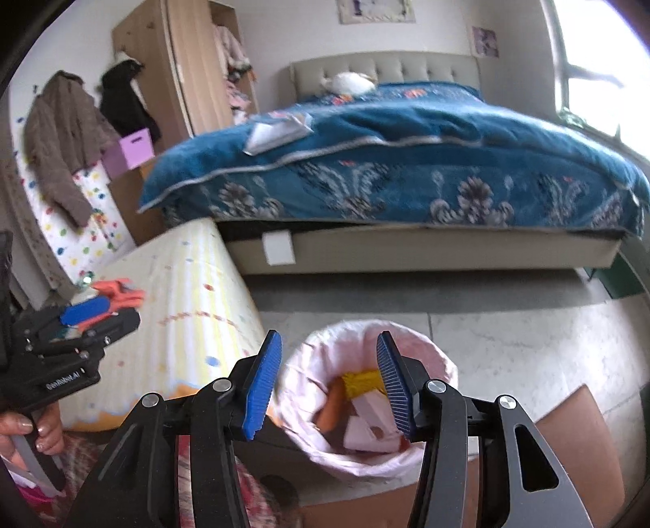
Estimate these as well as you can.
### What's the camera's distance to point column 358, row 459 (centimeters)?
Approx. 35.5 cm.

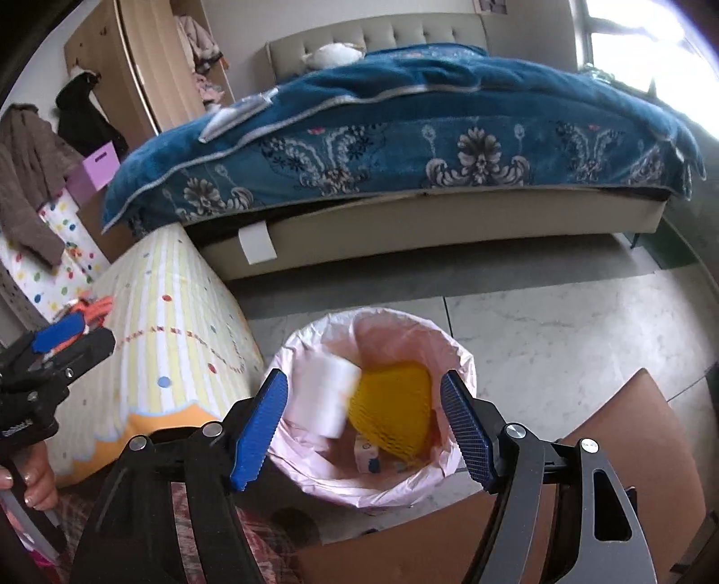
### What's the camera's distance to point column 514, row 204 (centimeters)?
Approx. 56.4 cm.

